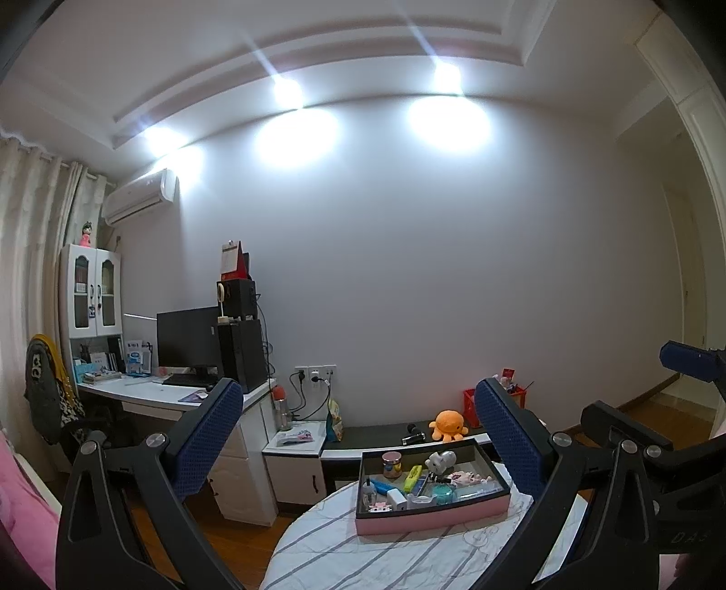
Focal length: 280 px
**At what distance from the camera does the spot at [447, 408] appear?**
148.7 cm.

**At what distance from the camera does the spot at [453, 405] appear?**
148.4 cm.

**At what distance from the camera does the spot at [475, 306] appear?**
149.6 cm.

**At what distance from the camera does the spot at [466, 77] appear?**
134.2 cm.

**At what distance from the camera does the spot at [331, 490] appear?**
116.3 cm.

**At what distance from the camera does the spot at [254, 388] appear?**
132.0 cm.

